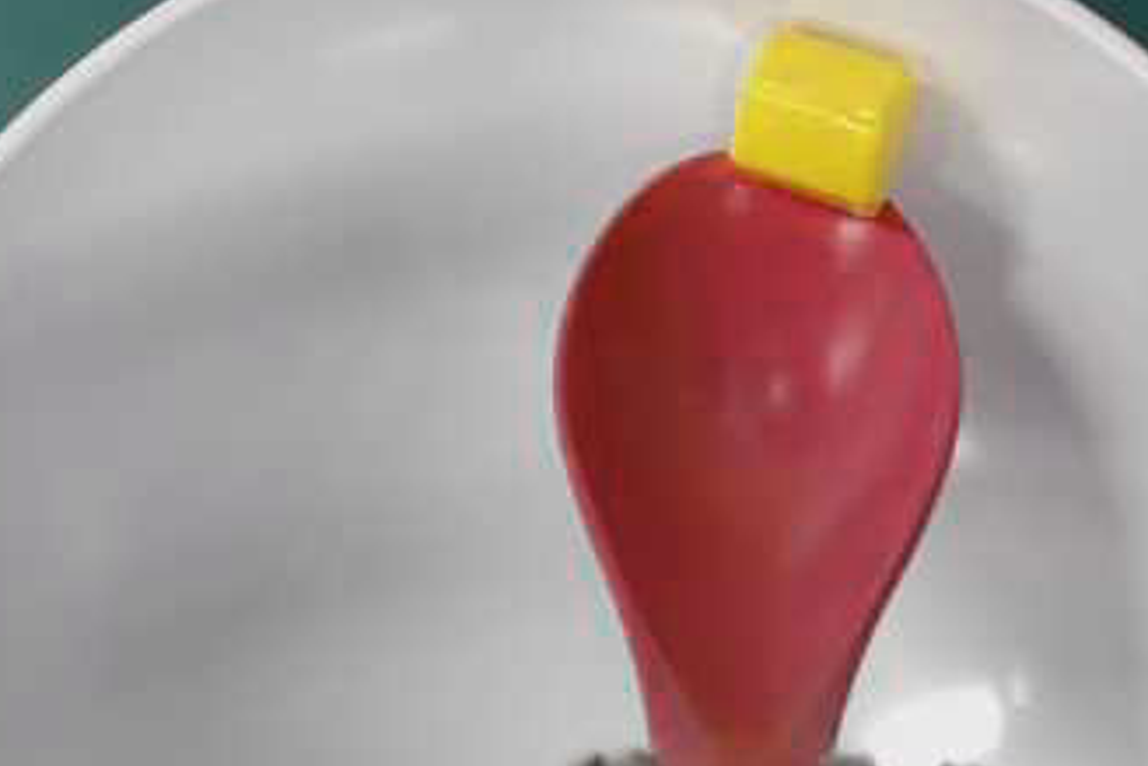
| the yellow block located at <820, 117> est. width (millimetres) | 15 |
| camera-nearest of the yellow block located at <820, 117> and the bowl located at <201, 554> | yellow block |
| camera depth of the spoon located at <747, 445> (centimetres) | 19.0 |
